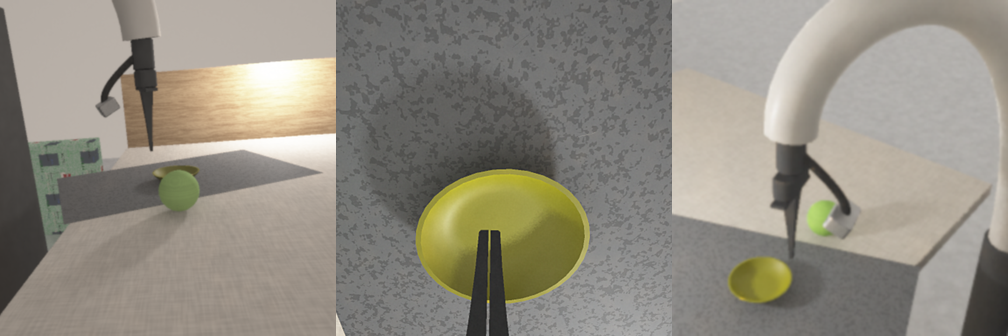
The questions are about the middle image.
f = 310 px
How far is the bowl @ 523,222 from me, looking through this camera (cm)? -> 19.3 cm
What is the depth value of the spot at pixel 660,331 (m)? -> 0.259 m
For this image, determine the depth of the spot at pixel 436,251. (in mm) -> 188 mm
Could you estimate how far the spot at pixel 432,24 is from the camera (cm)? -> 14.1 cm
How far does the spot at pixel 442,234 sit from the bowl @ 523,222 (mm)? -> 51 mm
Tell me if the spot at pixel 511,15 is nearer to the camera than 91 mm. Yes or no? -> no
